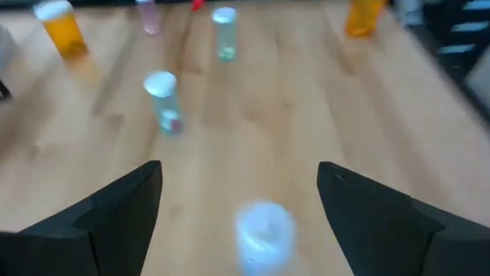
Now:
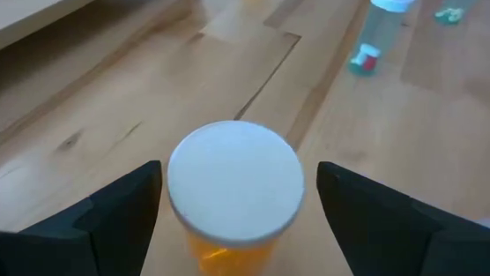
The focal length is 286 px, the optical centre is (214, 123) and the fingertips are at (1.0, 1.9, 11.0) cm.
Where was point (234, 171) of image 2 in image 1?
out of view
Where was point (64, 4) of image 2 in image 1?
out of view
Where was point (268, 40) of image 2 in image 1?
[99, 127]
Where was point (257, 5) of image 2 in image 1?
[86, 91]
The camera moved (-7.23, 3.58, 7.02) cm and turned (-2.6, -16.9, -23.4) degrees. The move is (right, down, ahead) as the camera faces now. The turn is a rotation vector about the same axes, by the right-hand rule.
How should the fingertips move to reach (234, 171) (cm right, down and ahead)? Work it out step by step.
Match in image 1: out of view, so can't triangulate
Depth ≈ 9.1 cm
Right of the camera = (x - centre x) · depth / focal length = (234 - 214) · 9.1 / 286 = 0.6 cm
Down from the camera = (y - centre y) · depth / focal length = (171 - 123) · 9.1 / 286 = 1.5 cm
From the fingertips = (right, down, depth) - fingertips = (0.6, 1.5, 9.1) - (1.0, 1.9, 11.0) = (-0.4, -0.4, -1.9) cm
Between the fingers? maybe
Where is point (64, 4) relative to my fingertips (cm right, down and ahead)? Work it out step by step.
Match in image 1: out of view, so can't triangulate
Depth ≈ 22.3 cm
Right of the camera = (x - centre x) · depth / focal length = (64 - 214) · 22.3 / 286 = -11.7 cm
Down from the camera = (y - centre y) · depth / focal length = (4 - 123) · 22.3 / 286 = -9.3 cm
From the fingertips = (right, down, depth) - fingertips = (-11.7, -9.3, 22.3) - (1.0, 1.9, 11.0) = (-12.7, -11.2, 11.3) cm
Between the fingers? no
